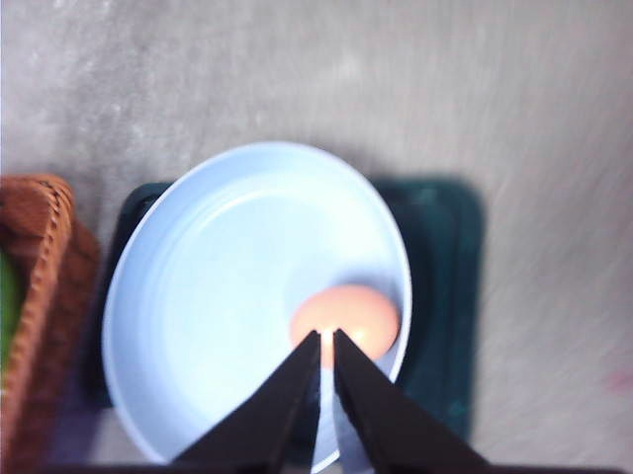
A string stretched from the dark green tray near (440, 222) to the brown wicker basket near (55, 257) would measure 0.24 metres.
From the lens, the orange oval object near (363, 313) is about 0.22 metres away.
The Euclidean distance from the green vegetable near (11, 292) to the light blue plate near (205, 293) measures 0.16 metres.
